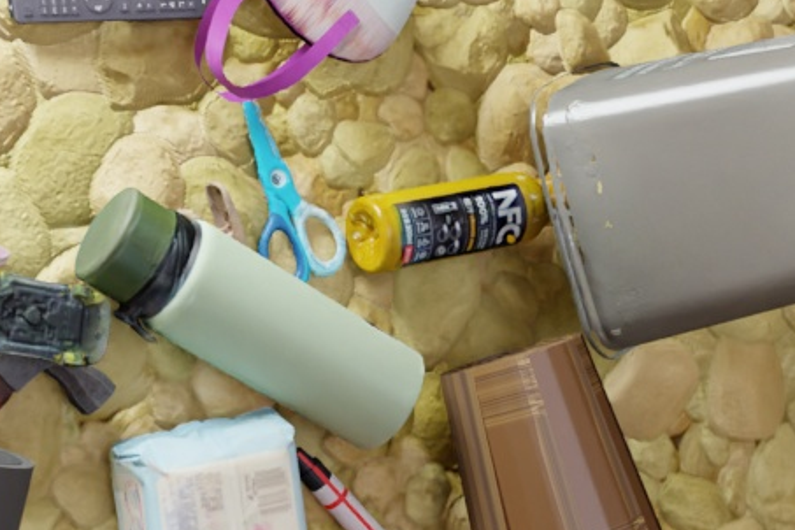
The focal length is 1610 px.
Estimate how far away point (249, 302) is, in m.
0.973
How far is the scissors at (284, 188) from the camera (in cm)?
106.5
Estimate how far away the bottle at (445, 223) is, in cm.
111.0
